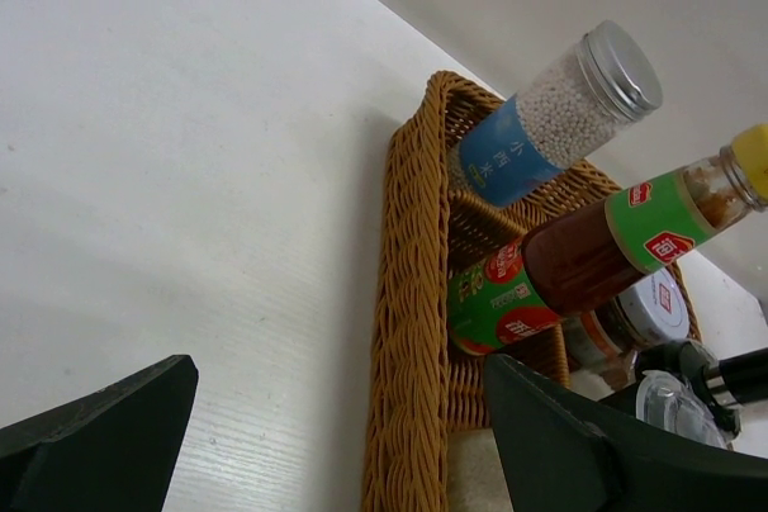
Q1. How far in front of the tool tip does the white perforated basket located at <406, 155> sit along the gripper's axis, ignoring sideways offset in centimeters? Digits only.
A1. Not found.

Q2. Give a pixel on a yellow-capped bottle, and its distance along the optical axis in centimeters.
A2. <591, 247>, 23.0 centimetres

Q3. Quick sanity check: is the blue-banded jar located at <553, 114> closer than 10 centimetres to the end effector tips? True or false?
A3. False.

